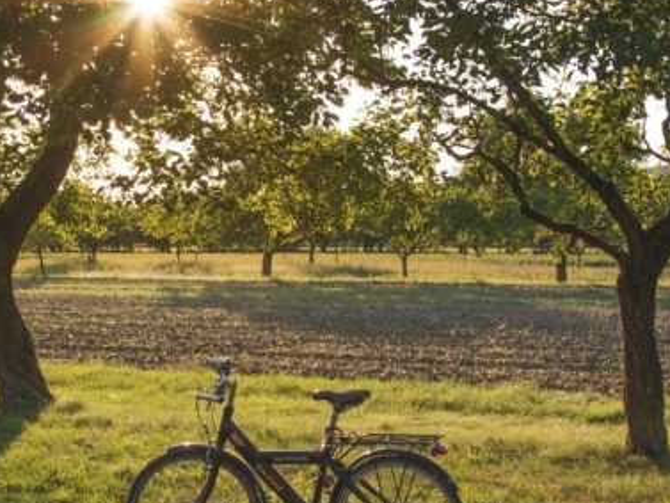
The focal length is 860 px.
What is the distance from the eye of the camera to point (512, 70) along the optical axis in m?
8.11

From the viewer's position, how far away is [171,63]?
9.33 meters

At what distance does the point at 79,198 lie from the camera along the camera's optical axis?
58.7ft

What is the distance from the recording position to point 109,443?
35.9 feet

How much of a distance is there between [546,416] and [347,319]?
1912cm

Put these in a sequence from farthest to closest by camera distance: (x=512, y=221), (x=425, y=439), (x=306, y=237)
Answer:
(x=512, y=221) → (x=306, y=237) → (x=425, y=439)

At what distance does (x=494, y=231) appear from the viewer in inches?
2583

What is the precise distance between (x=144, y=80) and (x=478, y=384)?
13.2m

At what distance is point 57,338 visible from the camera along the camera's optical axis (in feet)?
91.9

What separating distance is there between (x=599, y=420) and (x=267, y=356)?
10.5 meters

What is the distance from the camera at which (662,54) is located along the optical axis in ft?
24.2

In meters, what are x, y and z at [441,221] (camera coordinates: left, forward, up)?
(-7.01, 57.70, 1.99)

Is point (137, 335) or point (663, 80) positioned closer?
point (663, 80)

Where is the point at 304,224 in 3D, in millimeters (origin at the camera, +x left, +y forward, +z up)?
(518, 14348, 442)

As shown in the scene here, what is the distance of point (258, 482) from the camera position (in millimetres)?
6847

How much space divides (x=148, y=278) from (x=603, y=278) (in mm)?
36110

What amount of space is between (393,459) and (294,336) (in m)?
22.7

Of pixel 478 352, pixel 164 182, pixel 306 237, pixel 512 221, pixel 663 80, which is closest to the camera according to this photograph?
pixel 663 80

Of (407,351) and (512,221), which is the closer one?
(407,351)

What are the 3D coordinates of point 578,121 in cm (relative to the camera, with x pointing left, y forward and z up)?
(-313, 1138, 167)

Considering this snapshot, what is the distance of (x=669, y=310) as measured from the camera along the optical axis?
41.3m

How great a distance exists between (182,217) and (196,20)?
5332mm

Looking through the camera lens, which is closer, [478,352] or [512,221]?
[478,352]
